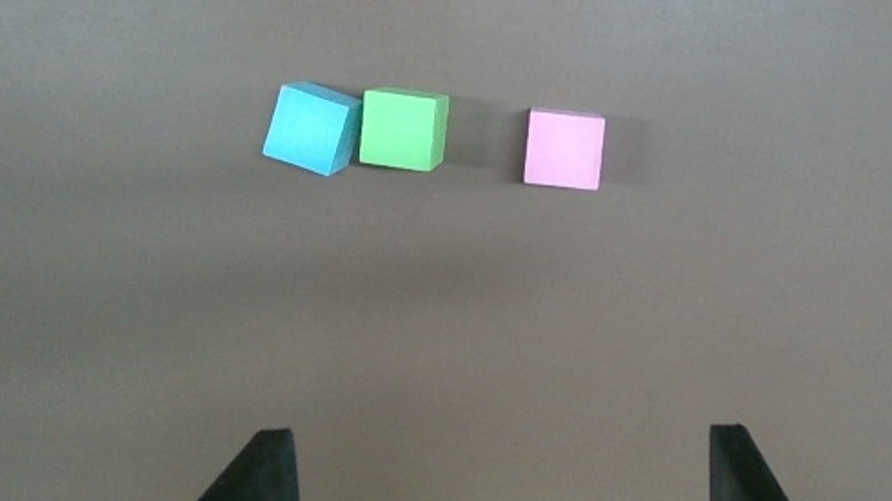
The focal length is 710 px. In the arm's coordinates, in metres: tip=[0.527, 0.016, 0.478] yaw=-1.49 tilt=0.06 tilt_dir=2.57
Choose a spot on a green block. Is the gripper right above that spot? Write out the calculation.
Green block: pixel (404, 122)
Going straight down, the gripper lands at: (550, 170)
Offset right in the picture ≈ -0.118 m
Offset up in the picture ≈ 0.042 m
Picture right, in the arm's axes = (cos(yaw), sin(yaw)) = (cos(-1.49), sin(-1.49)) = (0.081, -0.997)
Picture up, in the arm's axes = (-sin(yaw), cos(yaw)) = (0.997, 0.081)
Move = offset right · picture right + offset up · picture up = -0.118 · (0.081, -0.997) + 0.042 · (0.997, 0.081) = (0.032, 0.121) m
New position = tip + move = (0.527, 0.016) + (0.032, 0.121) = (0.559, 0.137) m
Length of the move = √(0.032² + 0.121²) = 0.125 m
Lined up (within 0.02 m)? 0.125 ≥ 0.02, so no
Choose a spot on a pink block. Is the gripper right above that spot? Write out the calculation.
Pink block: pixel (565, 140)
Going straight down, the gripper lands at: (550, 170)
Offset right in the picture ≈ 0.013 m
Offset up in the picture ≈ 0.025 m
Picture right, in the arm's axes = (cos(yaw), sin(yaw)) = (cos(-1.49), sin(-1.49)) = (0.081, -0.997)
Picture up, in the arm's axes = (-sin(yaw), cos(yaw)) = (0.997, 0.081)
Move = offset right · picture right + offset up · picture up = 0.013 · (0.081, -0.997) + 0.025 · (0.997, 0.081) = (0.026, -0.011) m
New position = tip + move = (0.527, 0.016) + (0.026, -0.011) = (0.553, 0.005) m
Length of the move = √(0.026² + (-0.011)²) = 0.028 m
Lined up (within 0.02 m)? 0.028 ≥ 0.02, so no
